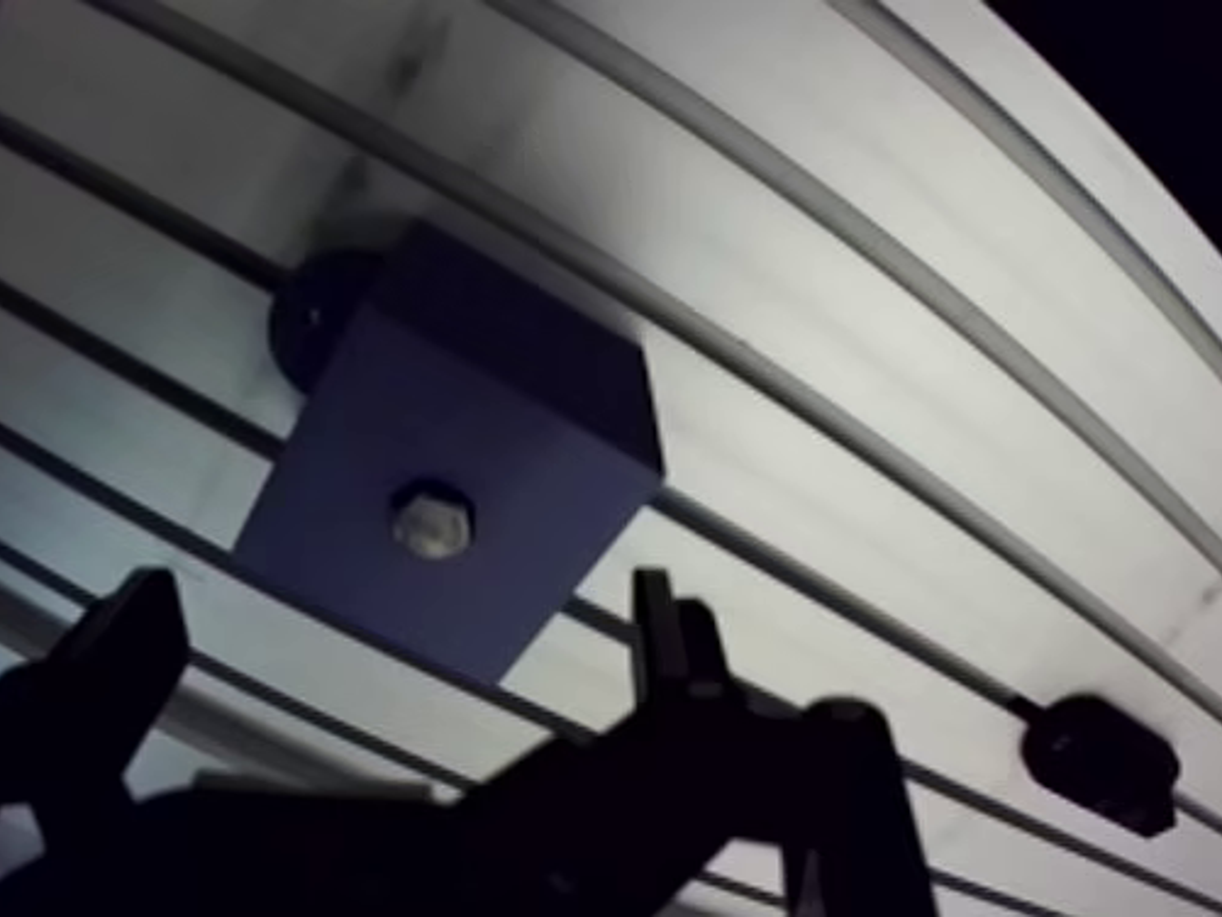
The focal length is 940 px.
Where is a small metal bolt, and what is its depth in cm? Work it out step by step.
Location: (432, 518)
Edge pixels: (393, 520), (471, 520)
Apparent size = 471 - 393 = 78 px
Real size ~ 1.7 cm
Distance from the camera = focal length * real size / apparent size = 940 * 1.7 / 78 = 20.5 cm
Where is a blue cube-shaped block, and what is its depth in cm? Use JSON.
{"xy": [484, 393], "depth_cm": 19.3}
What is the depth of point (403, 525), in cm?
20.6
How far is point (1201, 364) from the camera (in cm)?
25.8
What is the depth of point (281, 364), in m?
0.252
